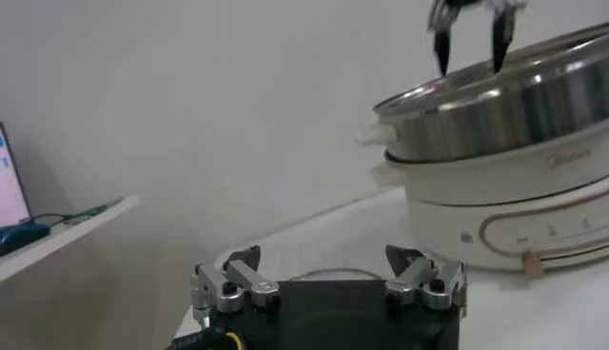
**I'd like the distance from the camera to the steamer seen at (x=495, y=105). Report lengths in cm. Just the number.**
29.3

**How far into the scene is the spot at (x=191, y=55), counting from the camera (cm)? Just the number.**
68.5

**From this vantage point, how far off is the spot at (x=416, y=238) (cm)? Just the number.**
50.3

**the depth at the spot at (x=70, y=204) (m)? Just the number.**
0.754

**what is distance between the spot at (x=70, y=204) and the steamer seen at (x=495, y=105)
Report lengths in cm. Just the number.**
89.4

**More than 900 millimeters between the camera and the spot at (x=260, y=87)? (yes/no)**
no

